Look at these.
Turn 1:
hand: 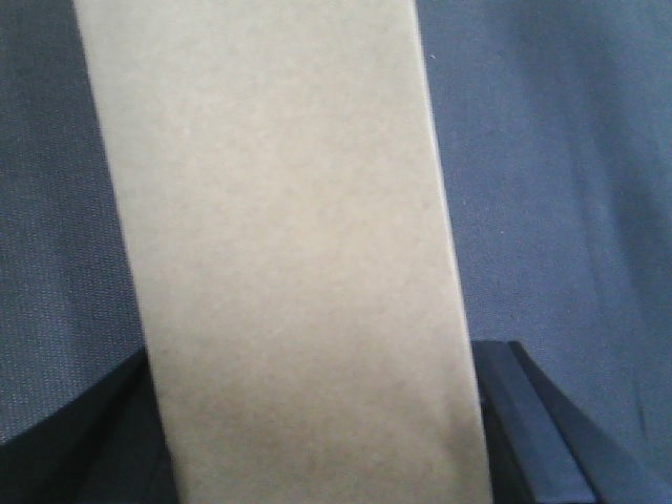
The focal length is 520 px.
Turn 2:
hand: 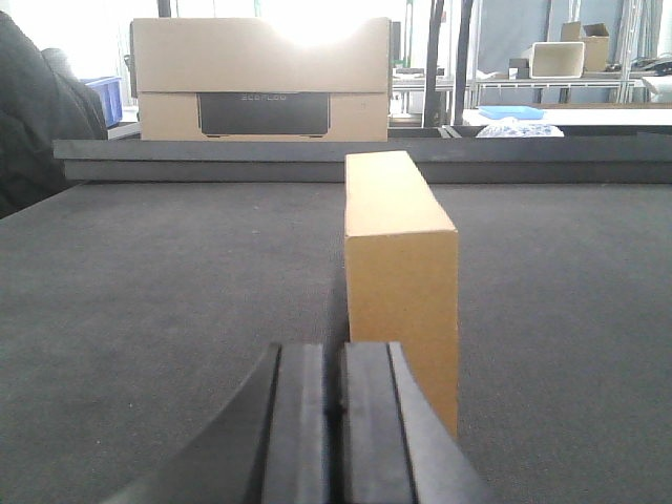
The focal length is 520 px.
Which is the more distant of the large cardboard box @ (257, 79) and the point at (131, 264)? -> That's the large cardboard box @ (257, 79).
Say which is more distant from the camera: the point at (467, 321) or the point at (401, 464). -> I'd go with the point at (467, 321).
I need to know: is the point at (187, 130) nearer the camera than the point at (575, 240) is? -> No.
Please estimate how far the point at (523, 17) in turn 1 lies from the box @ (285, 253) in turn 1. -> approx 18.5 inches
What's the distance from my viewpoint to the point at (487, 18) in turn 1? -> 17.5 inches.
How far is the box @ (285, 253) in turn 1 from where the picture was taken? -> The depth is 3.1 inches.
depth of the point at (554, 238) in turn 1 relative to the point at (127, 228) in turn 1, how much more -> By about 14.5 inches.
